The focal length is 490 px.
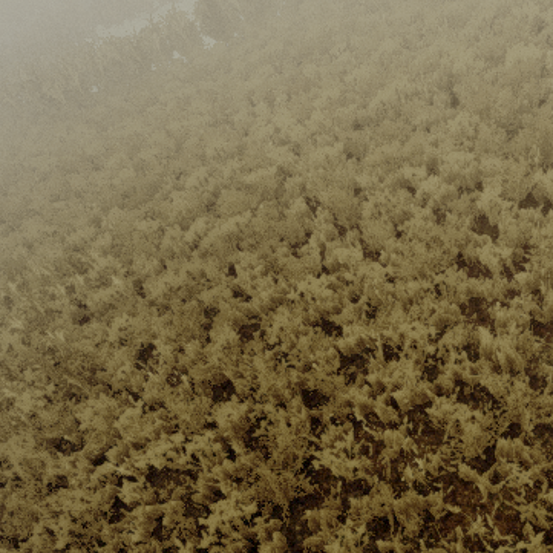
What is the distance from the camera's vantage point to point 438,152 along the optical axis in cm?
821

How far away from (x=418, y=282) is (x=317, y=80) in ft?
25.3

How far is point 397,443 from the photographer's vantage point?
503 centimetres

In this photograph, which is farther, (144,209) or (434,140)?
(144,209)

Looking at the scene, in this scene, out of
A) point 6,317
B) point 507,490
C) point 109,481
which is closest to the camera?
point 507,490

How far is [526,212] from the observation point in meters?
6.44

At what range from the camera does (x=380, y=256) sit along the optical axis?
23.0ft

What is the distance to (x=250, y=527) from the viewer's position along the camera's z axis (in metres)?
4.99

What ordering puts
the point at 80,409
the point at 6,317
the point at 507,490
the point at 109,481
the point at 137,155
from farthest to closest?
the point at 137,155 → the point at 6,317 → the point at 80,409 → the point at 109,481 → the point at 507,490

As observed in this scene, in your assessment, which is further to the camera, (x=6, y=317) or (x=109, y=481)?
(x=6, y=317)

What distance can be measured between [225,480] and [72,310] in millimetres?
5295

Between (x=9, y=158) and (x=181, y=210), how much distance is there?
11.5 m

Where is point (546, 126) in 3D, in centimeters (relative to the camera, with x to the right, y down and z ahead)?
(390, -215, 697)

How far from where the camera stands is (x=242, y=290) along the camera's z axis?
26.4 ft

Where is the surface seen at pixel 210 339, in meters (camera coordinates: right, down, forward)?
(-1.00, 0.99, 7.65)

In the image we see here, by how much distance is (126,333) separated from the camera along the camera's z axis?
7963 mm

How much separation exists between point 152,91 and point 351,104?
9605mm

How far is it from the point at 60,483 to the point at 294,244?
4.99 m

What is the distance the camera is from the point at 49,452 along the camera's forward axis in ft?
23.5

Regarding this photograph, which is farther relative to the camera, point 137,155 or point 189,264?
point 137,155

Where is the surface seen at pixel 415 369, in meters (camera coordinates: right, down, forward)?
(1.62, 1.08, 5.51)

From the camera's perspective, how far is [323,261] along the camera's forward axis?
7352mm

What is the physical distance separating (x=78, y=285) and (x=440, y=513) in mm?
7714
